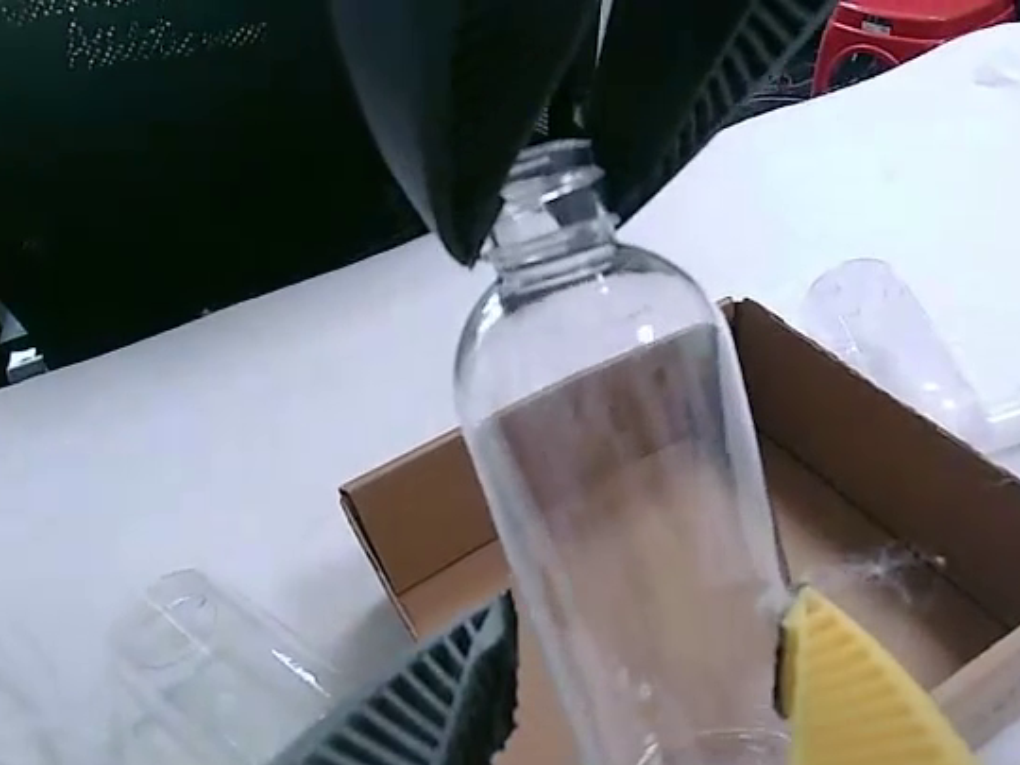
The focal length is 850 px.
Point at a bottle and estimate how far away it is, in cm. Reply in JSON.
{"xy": [603, 407], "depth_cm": 12.3}
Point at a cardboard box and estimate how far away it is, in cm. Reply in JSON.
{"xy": [864, 473], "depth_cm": 29.1}
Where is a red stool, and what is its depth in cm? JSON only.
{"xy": [871, 36], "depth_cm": 150.9}
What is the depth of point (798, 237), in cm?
43.8
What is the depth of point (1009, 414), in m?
0.32
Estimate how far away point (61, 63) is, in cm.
46.0
